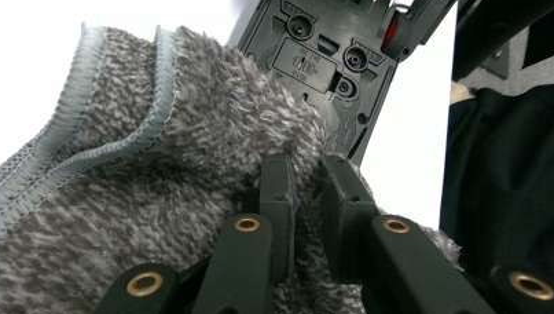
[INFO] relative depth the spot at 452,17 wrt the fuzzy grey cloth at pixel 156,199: 119 mm
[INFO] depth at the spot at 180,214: 95 mm
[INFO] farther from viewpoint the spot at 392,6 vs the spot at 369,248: the spot at 392,6
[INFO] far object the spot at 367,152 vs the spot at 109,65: the spot at 367,152
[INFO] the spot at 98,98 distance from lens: 83 mm
